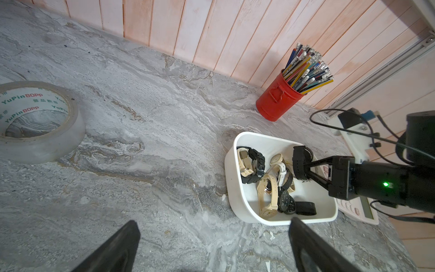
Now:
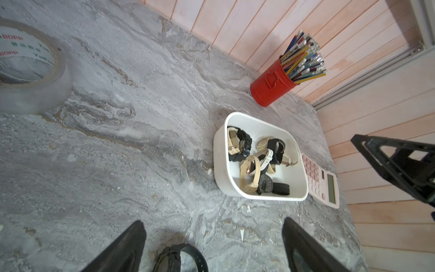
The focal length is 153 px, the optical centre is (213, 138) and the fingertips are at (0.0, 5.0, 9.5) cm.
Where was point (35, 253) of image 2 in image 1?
out of view
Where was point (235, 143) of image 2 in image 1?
[247, 163]
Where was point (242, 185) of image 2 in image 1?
[260, 208]
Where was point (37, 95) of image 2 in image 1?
[54, 143]
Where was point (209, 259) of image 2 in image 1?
out of view
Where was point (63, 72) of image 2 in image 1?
[75, 119]
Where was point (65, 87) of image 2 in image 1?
[79, 132]
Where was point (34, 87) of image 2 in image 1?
[51, 136]
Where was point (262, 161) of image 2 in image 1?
[279, 179]
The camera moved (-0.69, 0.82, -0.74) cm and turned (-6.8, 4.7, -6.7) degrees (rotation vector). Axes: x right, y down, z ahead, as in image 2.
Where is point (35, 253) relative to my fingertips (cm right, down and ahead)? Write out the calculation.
Same point in image 1: out of view, so can't triangulate
Depth by eye ≈ 16.1 cm
Right of the camera ≈ -18.9 cm
Down from the camera ≈ 11.4 cm
Offset = (right, down, depth) − fingertips = (-18.9, 11.4, 16.1) − (0.0, 5.0, 9.5) = (-18.9, 6.4, 6.6) cm
Is that point where the fingertips would close? no
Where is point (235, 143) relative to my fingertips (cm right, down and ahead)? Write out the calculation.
Same point in image 1: (247, 163)
Lens distortion: small
With the camera's turn undone = (247, 163) rotated by (6.8, -4.7, 6.7) degrees = (232, 147)
Shift in y = 147 − 143 = 4 px, too small to triangulate
Depth by eye ≈ 33.3 cm
Right of the camera ≈ 4.6 cm
Down from the camera ≈ 0.9 cm
Offset = (right, down, depth) − fingertips = (4.6, 0.9, 33.3) − (0.0, 5.0, 9.5) = (4.6, -4.1, 23.8) cm
Is that point where the fingertips would close? no
